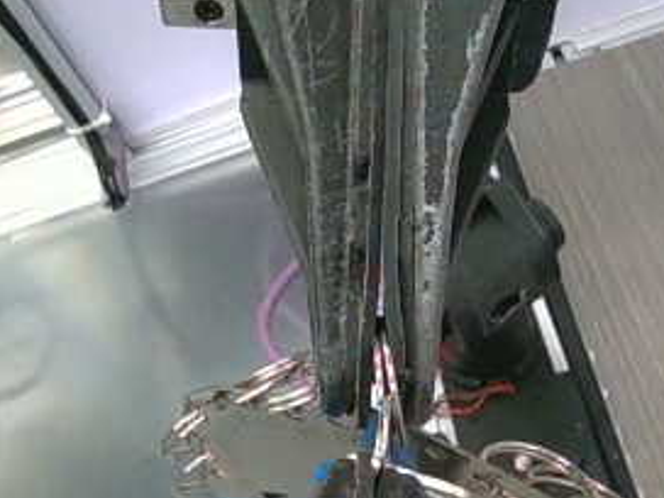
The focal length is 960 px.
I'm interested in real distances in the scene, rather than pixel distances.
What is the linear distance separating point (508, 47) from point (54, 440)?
1.852 ft

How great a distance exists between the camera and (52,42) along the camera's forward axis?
737 millimetres

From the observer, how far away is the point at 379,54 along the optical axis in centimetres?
14.2

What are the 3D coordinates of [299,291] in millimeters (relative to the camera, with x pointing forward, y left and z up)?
(688, 23, -32)

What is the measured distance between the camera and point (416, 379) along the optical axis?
0.488ft

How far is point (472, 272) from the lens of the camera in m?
0.494

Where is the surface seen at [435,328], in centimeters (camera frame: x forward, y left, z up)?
(14.7, -1.6, -1.2)

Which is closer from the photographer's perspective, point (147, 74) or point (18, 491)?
point (18, 491)

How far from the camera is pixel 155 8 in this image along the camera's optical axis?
0.742 m

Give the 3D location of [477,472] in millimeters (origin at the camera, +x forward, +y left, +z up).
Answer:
(157, -25, -38)

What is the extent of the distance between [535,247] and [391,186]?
364 mm

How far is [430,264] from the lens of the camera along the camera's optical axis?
0.143 m

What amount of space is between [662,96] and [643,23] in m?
0.090

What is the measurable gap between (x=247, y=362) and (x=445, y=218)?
1.747ft

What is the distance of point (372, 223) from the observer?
143 mm

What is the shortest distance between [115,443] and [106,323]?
0.105 meters

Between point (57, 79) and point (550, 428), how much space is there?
45.5 centimetres

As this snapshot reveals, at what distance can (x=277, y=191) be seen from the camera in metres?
0.182

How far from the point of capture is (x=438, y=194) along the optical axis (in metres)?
0.142
